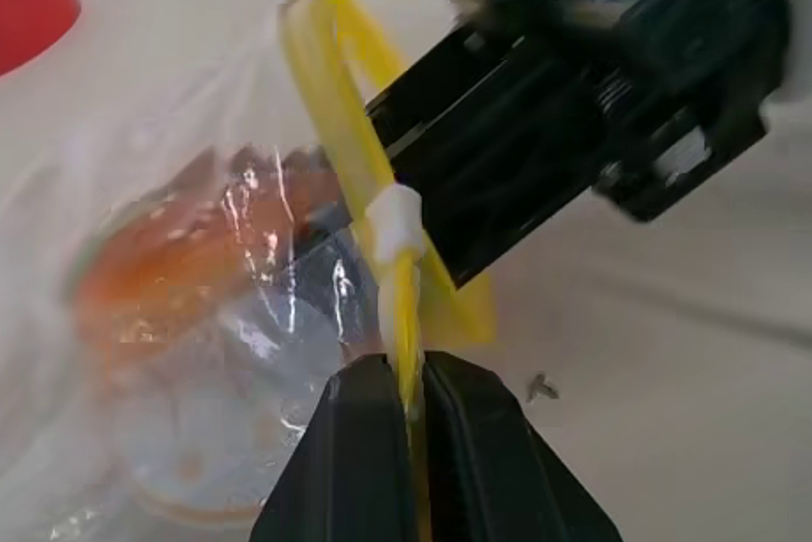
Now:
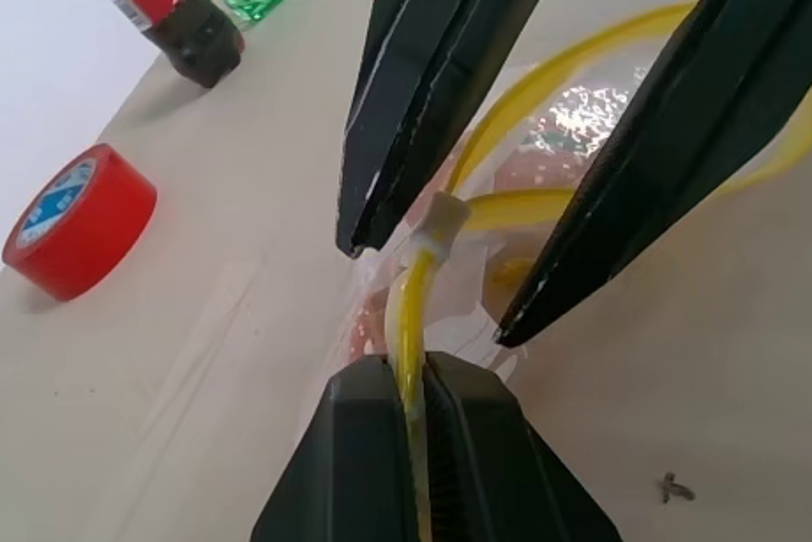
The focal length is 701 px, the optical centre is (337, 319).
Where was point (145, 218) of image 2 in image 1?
[61, 29]
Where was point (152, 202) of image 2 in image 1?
[74, 16]
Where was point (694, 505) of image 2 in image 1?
[556, 407]
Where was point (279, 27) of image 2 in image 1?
out of view
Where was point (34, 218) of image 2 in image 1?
out of view
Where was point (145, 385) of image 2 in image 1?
[18, 192]
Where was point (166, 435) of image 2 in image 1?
[30, 244]
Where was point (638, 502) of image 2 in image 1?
hidden
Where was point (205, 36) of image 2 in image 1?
out of view
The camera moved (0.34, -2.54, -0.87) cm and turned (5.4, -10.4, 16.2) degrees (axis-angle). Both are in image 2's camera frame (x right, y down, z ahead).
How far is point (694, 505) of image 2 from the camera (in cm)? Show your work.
In image 1: (556, 407)
Lens distortion: small
With the camera's turn undone = (556, 407) rotated by (-5.4, 10.4, -16.2) degrees = (736, 394)
Shift in y = 394 − 505 = -111 px
Pixels from centre = 394 − 319 = 75 px
Depth = (focal length × move down − pixels from centre × move ahead) ÷ shift = (701 × (-2.54) − 75 × (-0.87)) ÷ (-111) = (-1780.54 − (-65.25)) ÷ (-111) = -1715.29 ÷ (-111) = 15.5 cm
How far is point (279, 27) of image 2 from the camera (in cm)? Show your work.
In image 1: out of view, so can't triangulate
Depth by eye ≈ 54.9 cm
